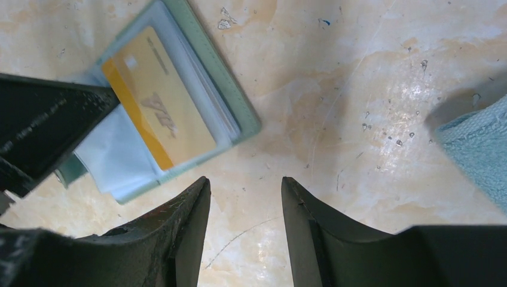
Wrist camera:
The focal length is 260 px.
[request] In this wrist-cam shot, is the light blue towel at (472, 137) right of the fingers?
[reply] Yes.
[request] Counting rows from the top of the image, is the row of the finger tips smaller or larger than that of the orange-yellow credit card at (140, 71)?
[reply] Larger.
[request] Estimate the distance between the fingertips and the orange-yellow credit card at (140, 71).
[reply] 103 millimeters.
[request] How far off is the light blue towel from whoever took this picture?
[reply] 114 millimeters.
